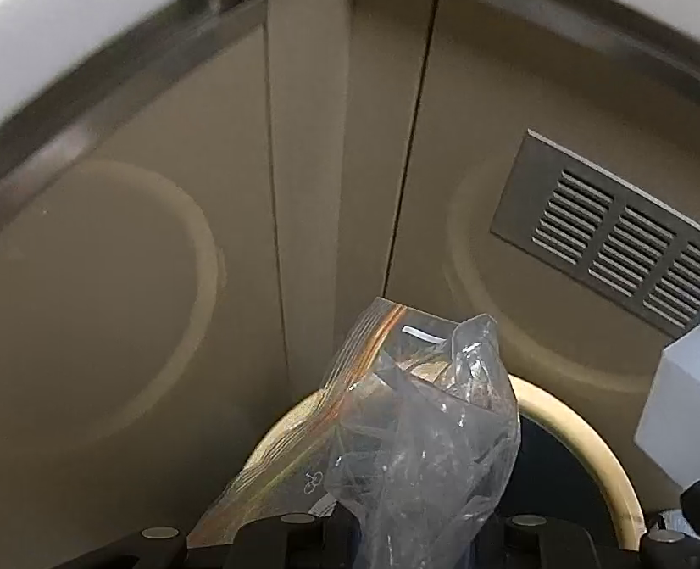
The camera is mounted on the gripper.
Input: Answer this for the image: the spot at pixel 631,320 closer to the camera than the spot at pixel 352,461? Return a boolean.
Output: false
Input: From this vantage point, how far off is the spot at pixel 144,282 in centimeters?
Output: ~27.2 centimetres
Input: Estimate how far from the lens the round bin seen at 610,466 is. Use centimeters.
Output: ~39.5 centimetres
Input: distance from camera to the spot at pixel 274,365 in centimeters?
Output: ~47.6 centimetres
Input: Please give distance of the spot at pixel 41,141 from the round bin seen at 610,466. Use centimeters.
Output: ~39.0 centimetres
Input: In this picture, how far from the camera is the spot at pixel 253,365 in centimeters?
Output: ~44.0 centimetres
